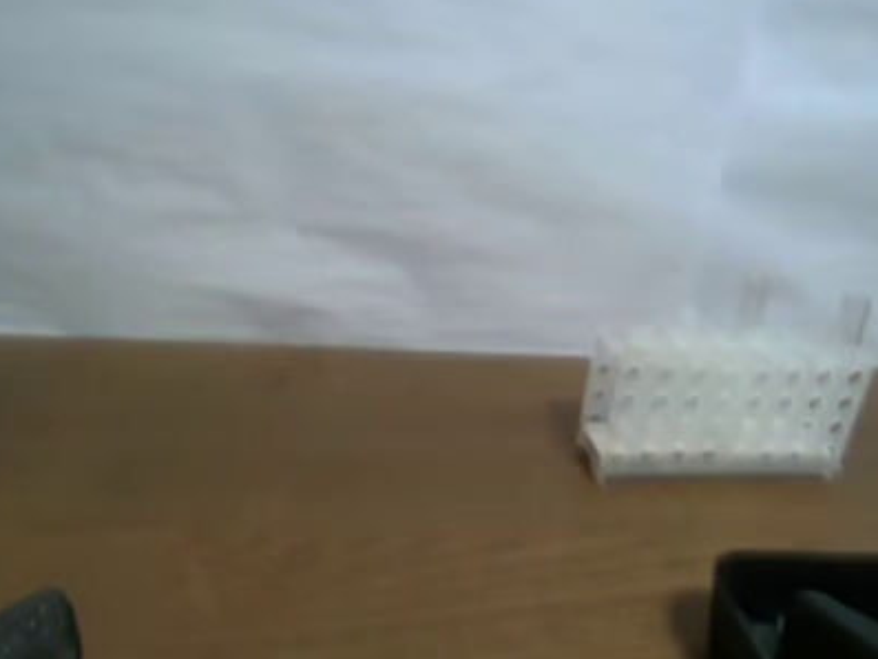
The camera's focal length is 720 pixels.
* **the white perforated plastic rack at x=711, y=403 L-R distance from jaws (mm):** 178 to the right
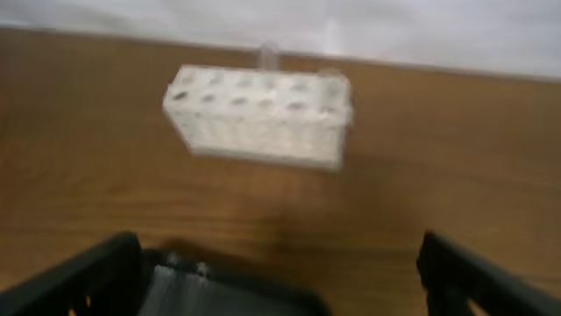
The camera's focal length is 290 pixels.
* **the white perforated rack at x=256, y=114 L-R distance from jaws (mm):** 35 to the left
